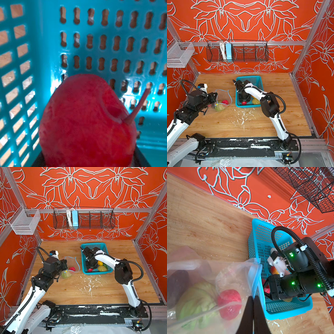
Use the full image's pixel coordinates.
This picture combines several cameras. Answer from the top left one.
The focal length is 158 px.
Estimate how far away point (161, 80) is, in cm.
11.4
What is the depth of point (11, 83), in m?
0.090
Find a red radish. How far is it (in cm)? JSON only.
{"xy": [84, 134], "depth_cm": 7.0}
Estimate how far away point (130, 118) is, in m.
0.081
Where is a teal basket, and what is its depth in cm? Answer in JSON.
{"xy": [113, 0], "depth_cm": 9.6}
